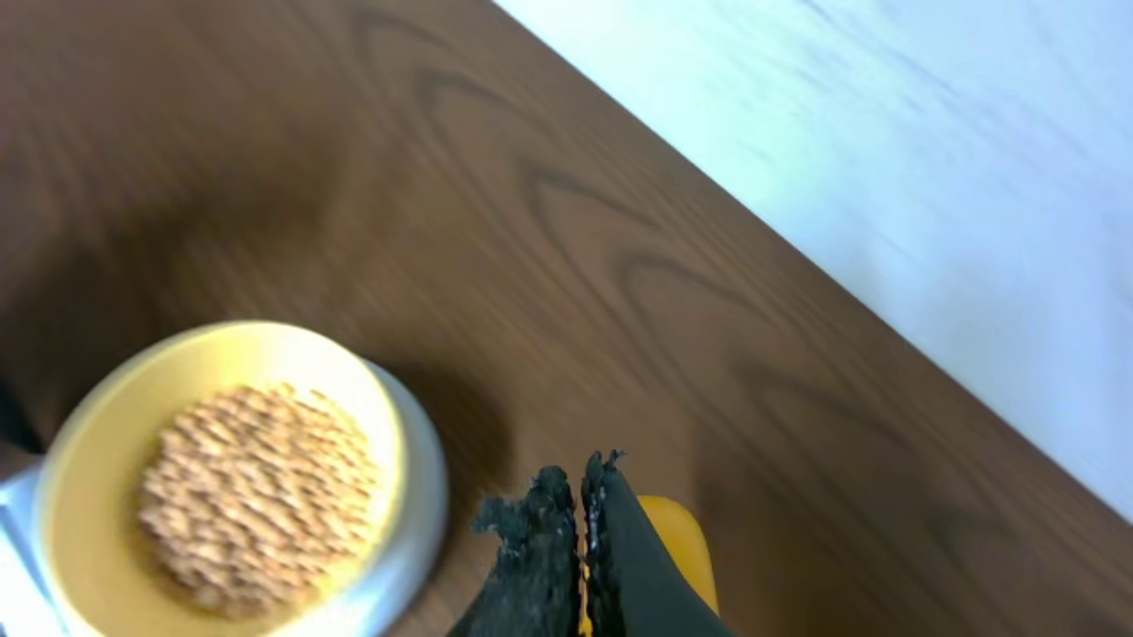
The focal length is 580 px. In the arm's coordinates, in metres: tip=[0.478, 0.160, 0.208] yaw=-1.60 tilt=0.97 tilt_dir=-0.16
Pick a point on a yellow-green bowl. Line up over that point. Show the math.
Yellow-green bowl: at (119, 600)
Going straight down, the gripper lands at: (560, 526)
Offset right in the image ≈ -0.127 m
Offset up in the image ≈ -0.006 m
Image right, in the arm's axes = (cos(yaw), sin(yaw)) = (cos(-1.60), sin(-1.60)) = (-0.029, -1.000)
Image up, in the arm's axes = (-sin(yaw), cos(yaw)) = (1.000, -0.029)
Move = offset right × image right + offset up × image up = -0.127 × (-0.029, -1.000) + (-0.006) × (1.000, -0.029) = (-0.002, 0.127) m
Target = tip + move = (0.478, 0.160) + (-0.002, 0.127) = (0.476, 0.287) m
Length of the move = √((-0.002)² + 0.127²) = 0.127 m
Lined up already (within 0.02 m)? 0.127 ≥ 0.02, so no
